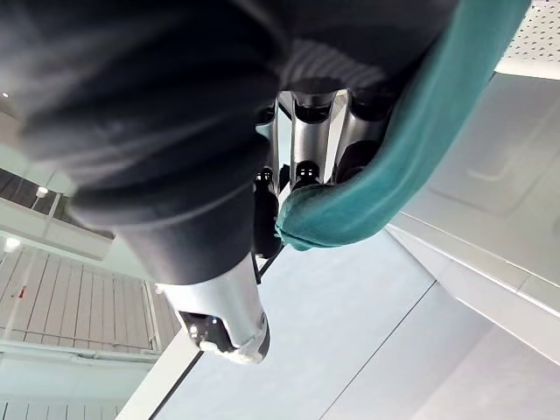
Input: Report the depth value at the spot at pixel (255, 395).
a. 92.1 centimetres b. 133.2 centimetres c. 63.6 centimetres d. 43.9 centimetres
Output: c
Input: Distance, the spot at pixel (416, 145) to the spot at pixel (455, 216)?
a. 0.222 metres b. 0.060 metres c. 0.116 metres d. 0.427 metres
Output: d
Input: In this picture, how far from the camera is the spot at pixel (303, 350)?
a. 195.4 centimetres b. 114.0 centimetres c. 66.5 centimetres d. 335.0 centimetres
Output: c
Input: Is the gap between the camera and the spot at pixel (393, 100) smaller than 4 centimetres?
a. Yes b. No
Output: b
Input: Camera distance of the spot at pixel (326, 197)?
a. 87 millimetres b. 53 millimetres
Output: a
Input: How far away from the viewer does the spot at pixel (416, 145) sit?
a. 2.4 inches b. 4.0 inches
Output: a
